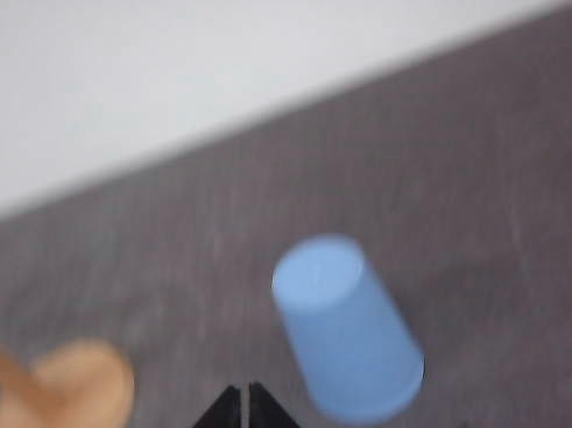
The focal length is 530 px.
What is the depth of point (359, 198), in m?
0.525
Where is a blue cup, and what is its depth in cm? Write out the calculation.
Pixel: (361, 361)
Edge pixels: (294, 247), (390, 417)
Span in pixels = √((390 - 294)² + (417 - 247)²) = 195 px
True span ≈ 12.8 cm
Distance from the camera = focal length × true span / span in pixels = 530 × 12.8 / 195 = 34.8 cm
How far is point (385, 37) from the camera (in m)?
0.666
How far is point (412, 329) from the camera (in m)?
0.389
